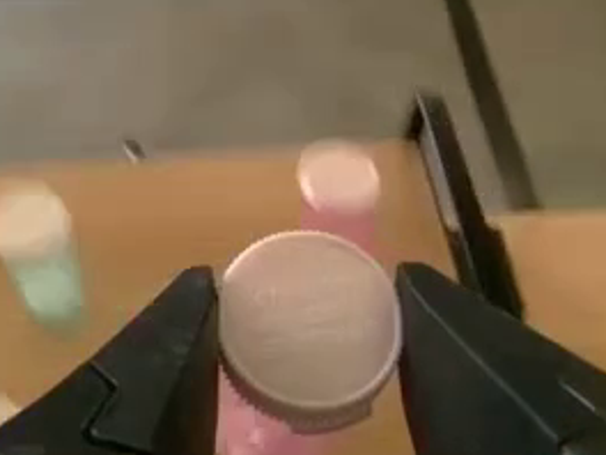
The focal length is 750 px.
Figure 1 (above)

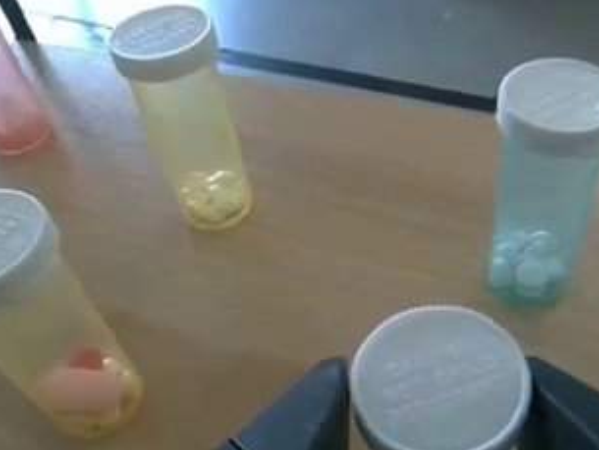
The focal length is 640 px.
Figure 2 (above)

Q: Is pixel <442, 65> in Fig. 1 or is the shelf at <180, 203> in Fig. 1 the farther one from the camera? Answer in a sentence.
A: Comparing the shelf at <180, 203> in Fig. 1 and pixel <442, 65> in Fig. 1, the more distant object is pixel <442, 65> in Fig. 1.
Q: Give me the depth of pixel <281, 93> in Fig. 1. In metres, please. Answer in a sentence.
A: The image puts pixel <281, 93> in Fig. 1 at a depth of 1.676 meters.
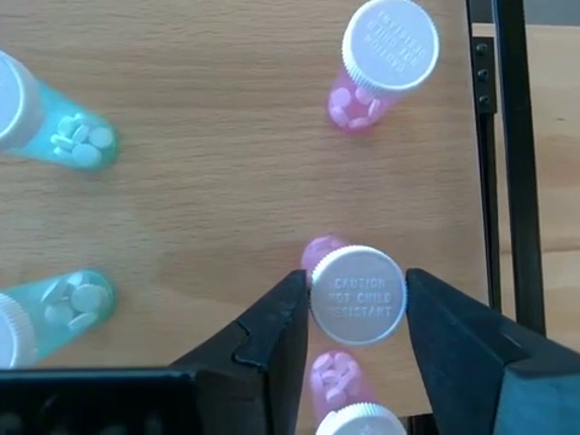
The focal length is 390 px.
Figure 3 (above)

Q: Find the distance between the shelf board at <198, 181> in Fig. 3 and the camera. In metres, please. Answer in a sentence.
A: Measured from the camera, the shelf board at <198, 181> in Fig. 3 is 0.167 meters away.
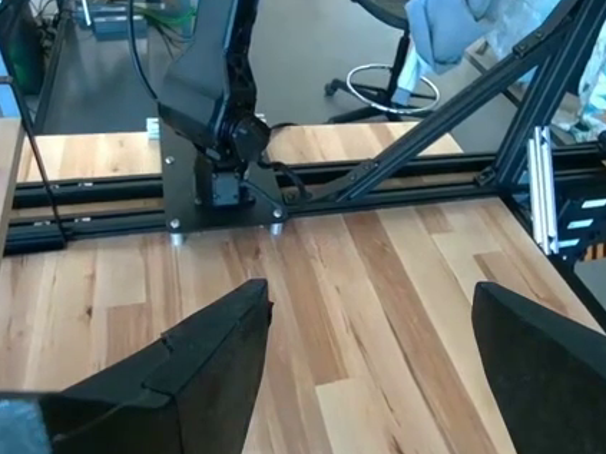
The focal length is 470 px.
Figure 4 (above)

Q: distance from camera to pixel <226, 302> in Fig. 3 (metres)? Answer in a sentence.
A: Along the camera's viewing axis, pixel <226, 302> in Fig. 3 is 0.165 meters out.
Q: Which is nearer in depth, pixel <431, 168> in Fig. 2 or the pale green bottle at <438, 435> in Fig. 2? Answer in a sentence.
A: Looking at pixel <431, 168> in Fig. 2 and the pale green bottle at <438, 435> in Fig. 2, what sits nearer the lens is the pale green bottle at <438, 435> in Fig. 2.
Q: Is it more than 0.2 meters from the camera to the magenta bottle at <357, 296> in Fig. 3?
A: No
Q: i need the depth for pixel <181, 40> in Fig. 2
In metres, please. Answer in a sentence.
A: Looking through the camera, pixel <181, 40> in Fig. 2 is about 0.164 meters away.
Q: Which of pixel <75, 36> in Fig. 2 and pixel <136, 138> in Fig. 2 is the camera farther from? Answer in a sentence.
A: Of the pair pixel <75, 36> in Fig. 2 and pixel <136, 138> in Fig. 2, the one farther out is pixel <75, 36> in Fig. 2.
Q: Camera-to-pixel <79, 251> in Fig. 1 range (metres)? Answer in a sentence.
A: Looking through the camera, pixel <79, 251> in Fig. 1 is about 0.307 meters away.
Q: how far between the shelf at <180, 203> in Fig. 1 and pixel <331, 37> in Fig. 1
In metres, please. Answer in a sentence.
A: Between the shelf at <180, 203> in Fig. 1 and pixel <331, 37> in Fig. 1, the distance is 1.546 meters.
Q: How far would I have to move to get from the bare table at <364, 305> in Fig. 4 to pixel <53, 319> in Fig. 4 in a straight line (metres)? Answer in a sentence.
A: The distance from the bare table at <364, 305> in Fig. 4 to pixel <53, 319> in Fig. 4 is 0.282 meters.
